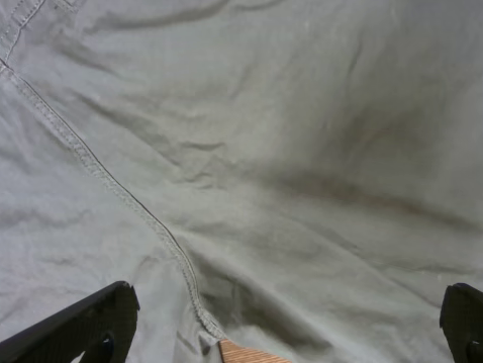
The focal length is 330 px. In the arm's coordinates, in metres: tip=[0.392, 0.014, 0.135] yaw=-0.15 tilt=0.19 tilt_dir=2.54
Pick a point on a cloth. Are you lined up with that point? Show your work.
Cloth: pixel (295, 160)
Where the gripper would land: (325, 161)
Error right in the image ≈ -0.021 m
Error up in the image ≈ 0.000 m
Image right, in the arm's axes = (cos(yaw), sin(yaw)) = (cos(-0.15), sin(-0.15)) = (0.989, -0.149)
Image up, in the arm's axes = (-sin(yaw), cos(yaw)) = (0.149, 0.989)
Move = error right * image right + error up * image up = -0.021 * (0.989, -0.149) + 0.000 * (0.149, 0.989) = (-0.021, 0.003) m
New position = tip + move = (0.392, 0.014) + (-0.021, 0.003) = (0.371, 0.017) m
Distance to move = sqrt((-0.021)^2 + 0.003^2) = 0.021 m
Lined up (within 0.02 m)? 0.021 >= 0.02, so no
